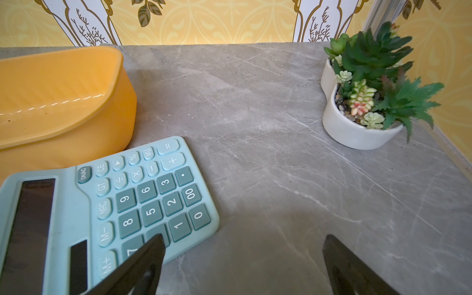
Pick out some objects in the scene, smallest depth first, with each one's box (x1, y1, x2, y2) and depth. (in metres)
light blue calculator: [0, 136, 219, 295]; 0.132 m
potted succulent plant: [321, 22, 444, 150]; 0.175 m

